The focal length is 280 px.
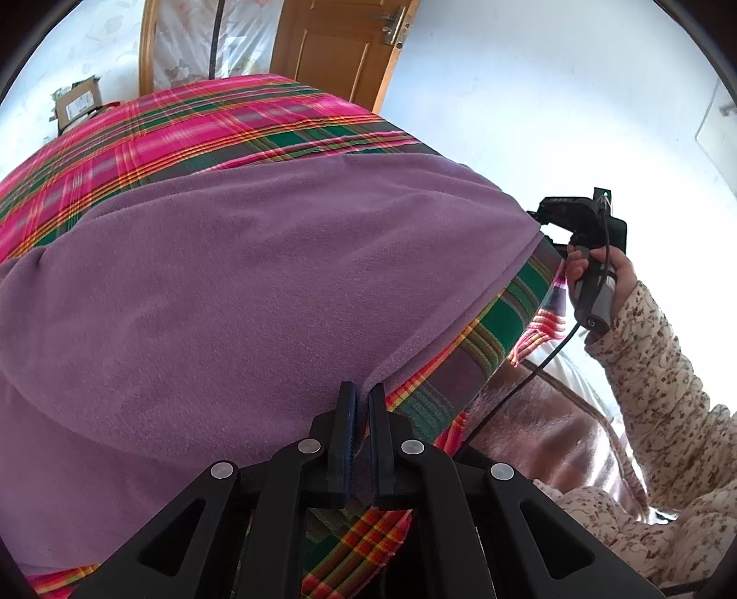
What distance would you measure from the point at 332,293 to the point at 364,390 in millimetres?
55

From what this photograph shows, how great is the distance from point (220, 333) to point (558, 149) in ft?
3.72

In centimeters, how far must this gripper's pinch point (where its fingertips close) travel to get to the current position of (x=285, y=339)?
4.6

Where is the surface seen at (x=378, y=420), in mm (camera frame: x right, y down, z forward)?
(4, 35, 93)

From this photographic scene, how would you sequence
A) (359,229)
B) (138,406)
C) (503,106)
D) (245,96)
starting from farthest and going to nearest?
(503,106)
(245,96)
(359,229)
(138,406)

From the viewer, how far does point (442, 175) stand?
0.26 meters

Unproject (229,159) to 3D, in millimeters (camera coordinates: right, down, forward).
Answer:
(-134, -152, 220)

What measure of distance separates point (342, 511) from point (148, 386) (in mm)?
104

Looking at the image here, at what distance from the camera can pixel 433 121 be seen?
100.7cm

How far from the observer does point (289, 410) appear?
4.56 inches

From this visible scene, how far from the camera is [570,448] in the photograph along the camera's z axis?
343 millimetres

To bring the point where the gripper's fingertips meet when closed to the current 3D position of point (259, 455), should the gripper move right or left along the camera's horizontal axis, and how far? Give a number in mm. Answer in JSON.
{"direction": "left", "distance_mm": 45}

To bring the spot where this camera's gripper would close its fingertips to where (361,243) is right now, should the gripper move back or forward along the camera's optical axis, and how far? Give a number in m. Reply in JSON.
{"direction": "forward", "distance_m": 0.045}

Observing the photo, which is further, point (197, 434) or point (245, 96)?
point (245, 96)

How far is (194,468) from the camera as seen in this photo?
90mm

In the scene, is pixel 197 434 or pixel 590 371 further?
pixel 590 371

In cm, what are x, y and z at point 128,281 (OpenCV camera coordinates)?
(-13.5, -2.0, 11.7)

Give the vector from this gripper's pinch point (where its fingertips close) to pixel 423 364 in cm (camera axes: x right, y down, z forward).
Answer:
(3.0, -0.9, 2.1)

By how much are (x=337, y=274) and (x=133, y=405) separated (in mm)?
128

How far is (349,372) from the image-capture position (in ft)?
0.44

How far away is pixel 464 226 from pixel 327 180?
0.381ft

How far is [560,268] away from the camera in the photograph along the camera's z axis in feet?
0.90

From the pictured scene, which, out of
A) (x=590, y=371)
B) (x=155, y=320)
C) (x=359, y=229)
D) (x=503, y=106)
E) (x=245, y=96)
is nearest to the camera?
(x=155, y=320)

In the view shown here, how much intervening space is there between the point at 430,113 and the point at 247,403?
51.95 inches

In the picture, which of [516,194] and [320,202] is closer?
[320,202]

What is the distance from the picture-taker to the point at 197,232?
0.14 meters

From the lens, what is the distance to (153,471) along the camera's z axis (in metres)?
0.08
